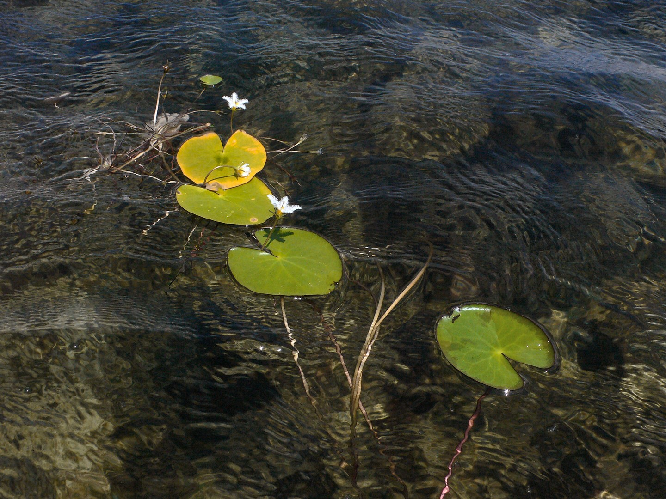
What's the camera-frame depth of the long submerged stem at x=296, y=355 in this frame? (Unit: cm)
Depth: 47.9 centimetres.

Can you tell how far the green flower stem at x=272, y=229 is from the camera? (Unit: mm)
Roughly 547 millimetres from the viewpoint.

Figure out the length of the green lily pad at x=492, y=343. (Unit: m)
Somewhere around 0.081 metres.

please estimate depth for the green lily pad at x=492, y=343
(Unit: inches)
It's 19.2 inches away.

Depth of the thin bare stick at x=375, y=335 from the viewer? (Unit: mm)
It's about 496 millimetres away.

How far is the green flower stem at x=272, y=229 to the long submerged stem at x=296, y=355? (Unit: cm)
The distance is about 11.0 centimetres.

